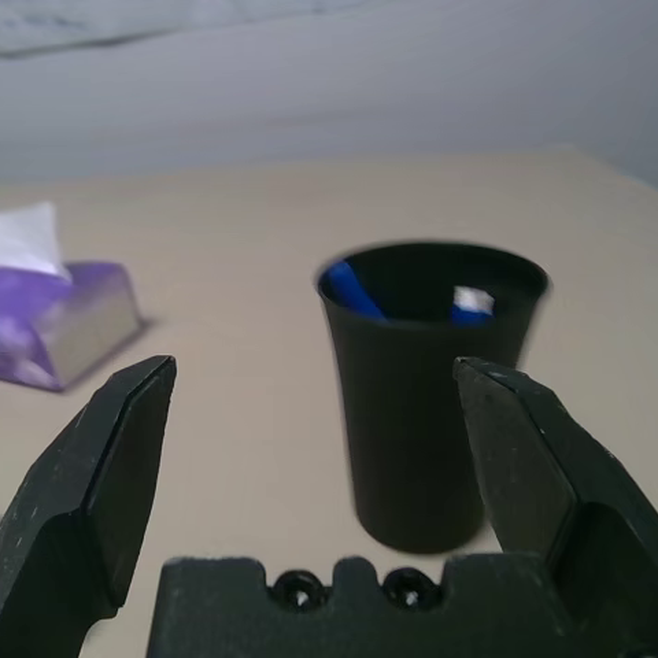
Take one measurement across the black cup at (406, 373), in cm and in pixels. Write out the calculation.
True size ≈ 12.8 cm
Endpoints: (364, 526), (443, 242)
Size in the image = √((443 − 364)² + (526 − 242)²) = 295 px
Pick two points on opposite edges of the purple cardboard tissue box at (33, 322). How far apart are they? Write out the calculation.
True size ≈ 8.4 cm
Endpoints: (31, 271), (37, 386)
Size in the image = √((37 − 31)² + (386 − 271)²) = 115 px
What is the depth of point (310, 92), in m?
1.38
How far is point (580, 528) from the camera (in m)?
0.08
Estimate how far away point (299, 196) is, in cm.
82.4
